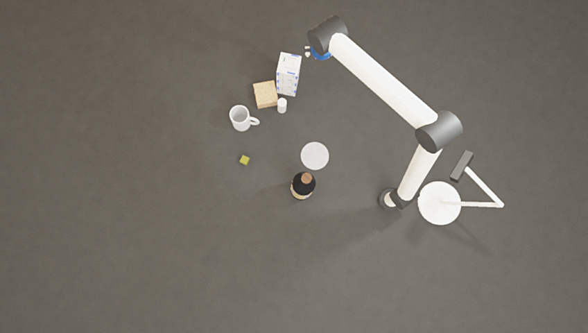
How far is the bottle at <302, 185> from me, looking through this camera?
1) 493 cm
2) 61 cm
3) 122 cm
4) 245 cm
3)
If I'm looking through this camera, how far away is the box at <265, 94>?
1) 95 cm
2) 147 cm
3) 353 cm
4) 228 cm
2)
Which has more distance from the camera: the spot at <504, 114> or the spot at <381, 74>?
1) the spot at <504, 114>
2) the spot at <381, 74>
1)
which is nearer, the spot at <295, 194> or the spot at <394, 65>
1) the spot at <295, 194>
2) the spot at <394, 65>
1)
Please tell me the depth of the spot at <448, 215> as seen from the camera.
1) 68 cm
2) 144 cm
2)
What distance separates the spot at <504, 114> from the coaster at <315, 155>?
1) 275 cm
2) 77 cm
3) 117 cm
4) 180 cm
2)
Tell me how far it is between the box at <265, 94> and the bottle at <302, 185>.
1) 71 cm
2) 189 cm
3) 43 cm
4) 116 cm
3)
